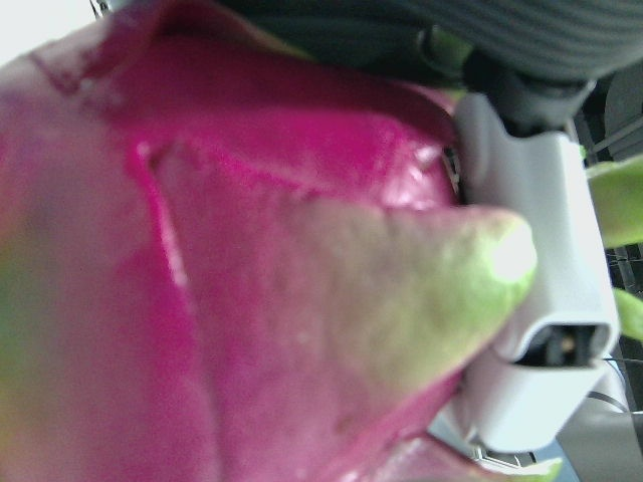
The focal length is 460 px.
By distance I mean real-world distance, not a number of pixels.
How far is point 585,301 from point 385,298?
33 mm

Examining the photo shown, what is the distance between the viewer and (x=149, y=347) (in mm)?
70

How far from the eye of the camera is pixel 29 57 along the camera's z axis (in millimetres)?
79

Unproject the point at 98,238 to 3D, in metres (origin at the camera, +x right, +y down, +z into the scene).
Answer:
(-0.034, 0.000, 0.070)

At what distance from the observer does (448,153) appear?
86 millimetres

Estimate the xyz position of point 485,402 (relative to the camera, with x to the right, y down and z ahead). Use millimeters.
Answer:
(31, 31, 88)

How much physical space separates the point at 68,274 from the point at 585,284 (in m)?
0.082

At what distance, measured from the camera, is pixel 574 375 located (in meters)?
0.082

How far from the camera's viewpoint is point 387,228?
0.076m

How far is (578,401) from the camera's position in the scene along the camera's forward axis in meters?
0.087

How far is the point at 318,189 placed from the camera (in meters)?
0.076

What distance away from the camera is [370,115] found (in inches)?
3.12

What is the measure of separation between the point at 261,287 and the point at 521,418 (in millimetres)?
56

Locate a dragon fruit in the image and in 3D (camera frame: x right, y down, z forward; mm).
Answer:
[251, 271], at (-11, 5, 73)

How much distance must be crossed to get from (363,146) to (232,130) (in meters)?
0.022
